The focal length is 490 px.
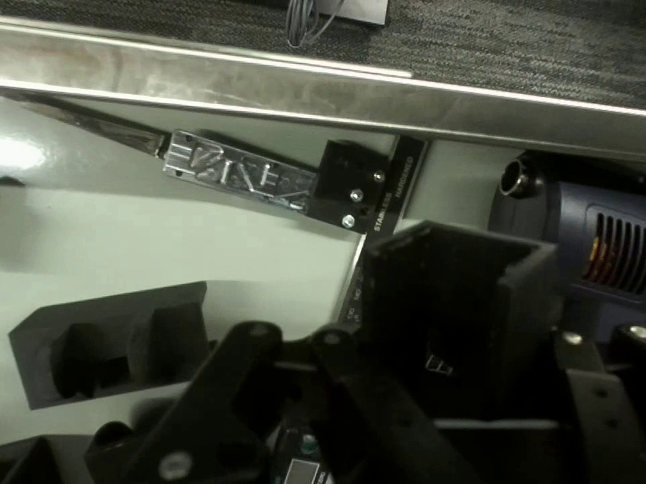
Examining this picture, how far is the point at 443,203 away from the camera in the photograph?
24.1 centimetres

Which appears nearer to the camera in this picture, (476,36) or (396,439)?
(396,439)

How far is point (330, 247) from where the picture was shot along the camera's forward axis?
239 mm

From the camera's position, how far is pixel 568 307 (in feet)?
0.683

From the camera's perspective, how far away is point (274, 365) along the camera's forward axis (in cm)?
11.8

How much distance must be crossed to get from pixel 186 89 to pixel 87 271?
11.7 cm

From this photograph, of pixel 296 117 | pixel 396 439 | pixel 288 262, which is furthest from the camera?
pixel 288 262

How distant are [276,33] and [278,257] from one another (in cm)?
80.3

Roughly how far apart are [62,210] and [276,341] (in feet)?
0.479

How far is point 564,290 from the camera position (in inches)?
7.75

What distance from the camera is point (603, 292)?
0.632ft

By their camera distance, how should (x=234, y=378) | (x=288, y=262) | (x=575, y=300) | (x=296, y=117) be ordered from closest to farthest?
(x=234, y=378), (x=296, y=117), (x=575, y=300), (x=288, y=262)

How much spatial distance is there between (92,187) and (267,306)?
3.76 inches

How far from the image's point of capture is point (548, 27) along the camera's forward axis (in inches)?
39.91

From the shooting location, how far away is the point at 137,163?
21.8cm

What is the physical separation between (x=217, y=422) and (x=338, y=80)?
0.108 meters

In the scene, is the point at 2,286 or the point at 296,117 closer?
the point at 296,117

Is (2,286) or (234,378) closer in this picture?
(234,378)

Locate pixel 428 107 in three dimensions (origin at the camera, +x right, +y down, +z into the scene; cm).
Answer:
(3.4, -4.3, 15.9)

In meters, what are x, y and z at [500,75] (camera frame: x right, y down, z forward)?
(0.371, -0.348, 1.026)

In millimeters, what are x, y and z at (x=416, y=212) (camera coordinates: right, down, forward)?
(46, -14, 240)

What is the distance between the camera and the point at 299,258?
9.41 inches

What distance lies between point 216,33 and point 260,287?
0.810 meters
